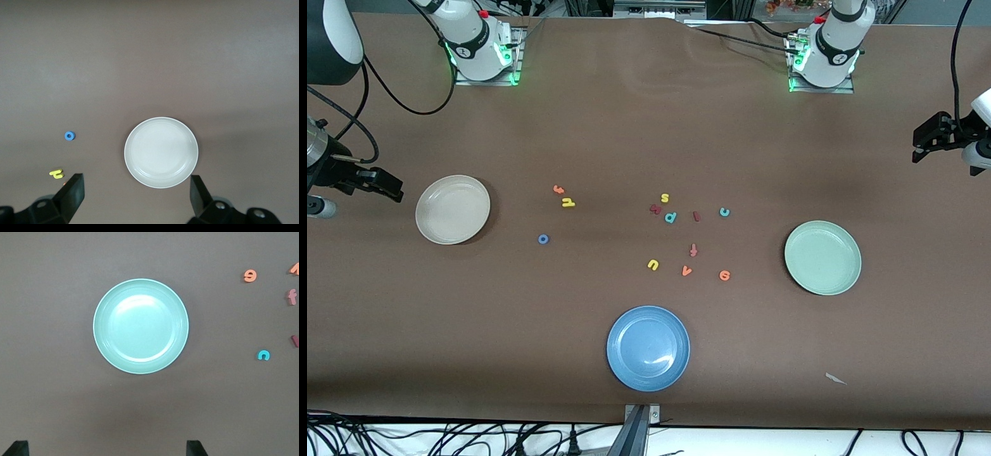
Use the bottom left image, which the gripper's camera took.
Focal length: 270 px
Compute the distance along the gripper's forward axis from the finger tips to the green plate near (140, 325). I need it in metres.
0.411 metres.
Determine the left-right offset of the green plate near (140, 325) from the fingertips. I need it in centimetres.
Right by 4.2 centimetres.
